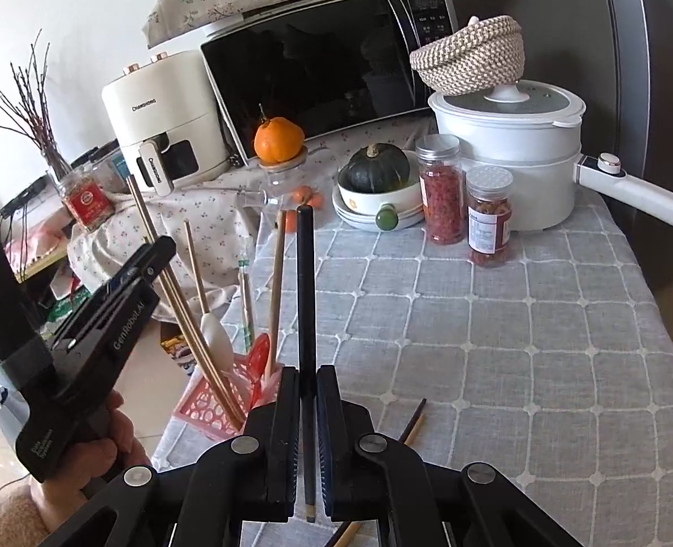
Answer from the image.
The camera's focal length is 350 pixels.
Less than 200 millimeters from the camera: is that where the pink utensil holder is? Yes or no? Not visible? Then just say null.
no
Pixel x=487, y=192 to the air fryer located at x=160, y=121, how far? Not visible? Then just say null.
585 millimeters
What is the true 3D distance from the white pot located at x=511, y=155 to pixel x=393, y=392? Not visible? Then just say null.
308 millimeters
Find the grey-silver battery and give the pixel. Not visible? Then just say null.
null
